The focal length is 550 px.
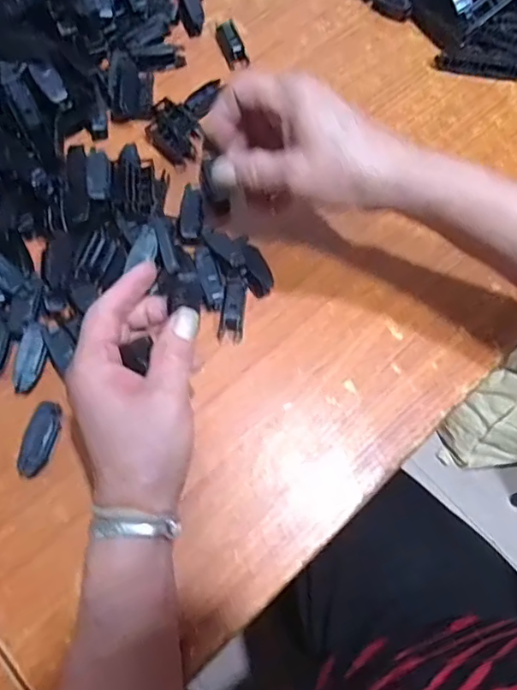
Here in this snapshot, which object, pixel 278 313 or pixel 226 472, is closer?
pixel 226 472

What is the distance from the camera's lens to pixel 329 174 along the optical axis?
316 millimetres

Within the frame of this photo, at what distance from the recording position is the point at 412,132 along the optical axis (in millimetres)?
482

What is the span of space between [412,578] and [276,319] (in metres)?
0.238

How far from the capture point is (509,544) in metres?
0.921

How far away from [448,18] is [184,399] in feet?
1.423

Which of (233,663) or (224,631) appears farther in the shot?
(233,663)

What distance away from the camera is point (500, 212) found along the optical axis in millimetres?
305

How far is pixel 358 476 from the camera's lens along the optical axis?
37.9 cm

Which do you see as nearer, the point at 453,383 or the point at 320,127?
the point at 320,127

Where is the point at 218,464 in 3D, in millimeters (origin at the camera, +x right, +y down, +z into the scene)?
(-27, 82, 380)

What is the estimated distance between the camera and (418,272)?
43.5 centimetres

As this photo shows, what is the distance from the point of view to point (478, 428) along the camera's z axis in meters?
0.912

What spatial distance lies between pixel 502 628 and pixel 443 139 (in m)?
0.380

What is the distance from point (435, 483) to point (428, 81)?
671 mm

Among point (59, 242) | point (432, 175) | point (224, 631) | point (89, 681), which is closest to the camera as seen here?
point (89, 681)

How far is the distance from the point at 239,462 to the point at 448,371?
0.552ft

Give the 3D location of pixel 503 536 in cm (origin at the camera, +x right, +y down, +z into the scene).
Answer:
(41.2, 32.2, 92.7)

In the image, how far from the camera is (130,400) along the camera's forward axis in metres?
0.301

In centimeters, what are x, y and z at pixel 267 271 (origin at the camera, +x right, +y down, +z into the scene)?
(0.7, -5.5, 41.8)

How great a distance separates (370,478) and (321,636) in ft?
0.615

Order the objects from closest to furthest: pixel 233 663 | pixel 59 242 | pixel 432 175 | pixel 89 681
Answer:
pixel 89 681, pixel 432 175, pixel 59 242, pixel 233 663

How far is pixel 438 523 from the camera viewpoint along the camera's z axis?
18.58 inches
